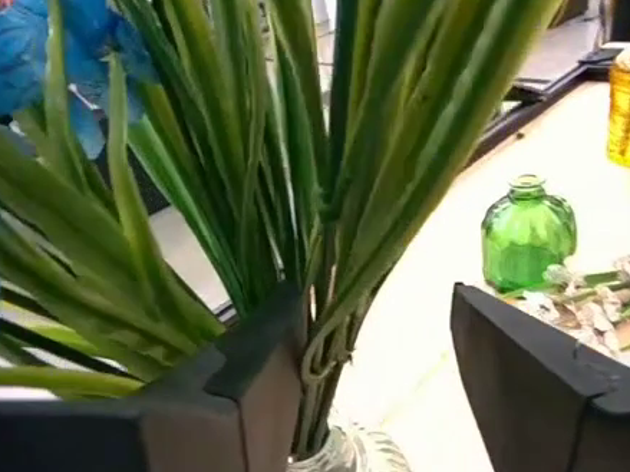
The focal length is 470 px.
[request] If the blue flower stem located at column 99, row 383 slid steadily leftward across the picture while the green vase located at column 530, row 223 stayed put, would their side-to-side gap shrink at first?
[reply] no
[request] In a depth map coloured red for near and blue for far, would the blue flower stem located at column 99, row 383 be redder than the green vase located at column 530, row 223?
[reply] yes
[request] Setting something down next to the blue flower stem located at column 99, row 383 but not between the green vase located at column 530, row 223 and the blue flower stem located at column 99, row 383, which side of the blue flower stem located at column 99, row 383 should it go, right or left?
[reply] left
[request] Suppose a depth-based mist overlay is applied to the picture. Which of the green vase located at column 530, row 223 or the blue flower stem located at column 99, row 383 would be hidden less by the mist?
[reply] the blue flower stem
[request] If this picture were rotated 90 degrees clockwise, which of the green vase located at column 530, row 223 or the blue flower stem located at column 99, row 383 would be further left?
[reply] the blue flower stem
